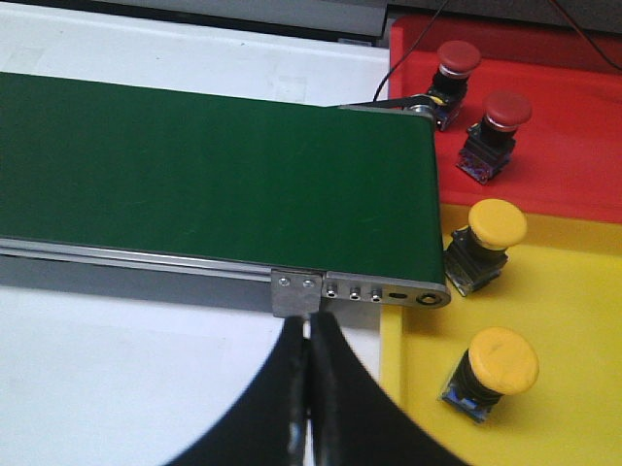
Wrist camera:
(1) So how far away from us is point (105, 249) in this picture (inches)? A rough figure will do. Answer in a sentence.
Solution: The distance between the lens and point (105, 249) is 12 in.
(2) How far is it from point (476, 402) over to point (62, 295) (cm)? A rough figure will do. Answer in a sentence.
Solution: The distance separating point (476, 402) and point (62, 295) is roughly 30 cm.
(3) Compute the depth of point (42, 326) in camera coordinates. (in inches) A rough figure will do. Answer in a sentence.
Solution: Along the camera's viewing axis, point (42, 326) is 13 in out.
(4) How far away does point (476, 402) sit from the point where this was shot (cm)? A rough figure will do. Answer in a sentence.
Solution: Seen from the camera, point (476, 402) lies at a depth of 29 cm.
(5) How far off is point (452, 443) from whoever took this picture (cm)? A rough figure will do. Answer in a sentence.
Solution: Point (452, 443) appears at a camera distance of 31 cm.
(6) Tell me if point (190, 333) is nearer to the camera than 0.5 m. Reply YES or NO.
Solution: YES
